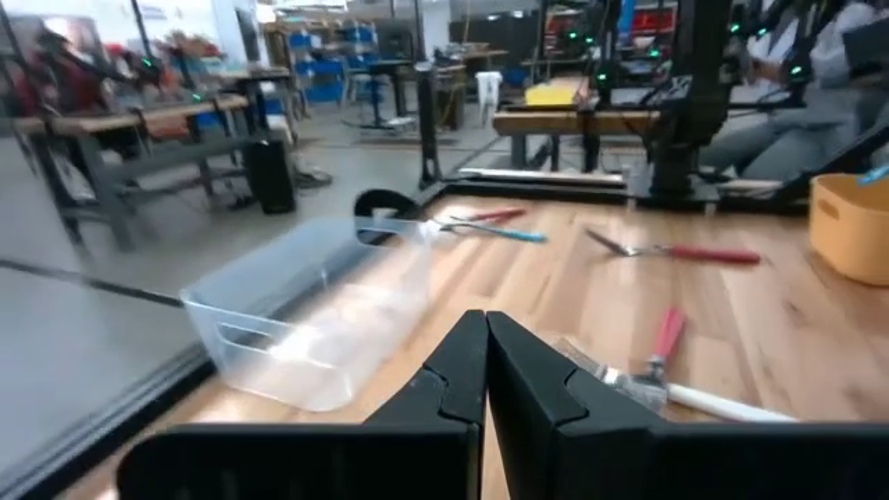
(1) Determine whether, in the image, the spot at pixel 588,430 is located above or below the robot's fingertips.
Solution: below
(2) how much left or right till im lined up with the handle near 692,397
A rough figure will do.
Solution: 0.16 metres right
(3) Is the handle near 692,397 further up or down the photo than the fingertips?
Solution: down
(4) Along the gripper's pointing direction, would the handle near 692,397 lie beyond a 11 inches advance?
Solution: no
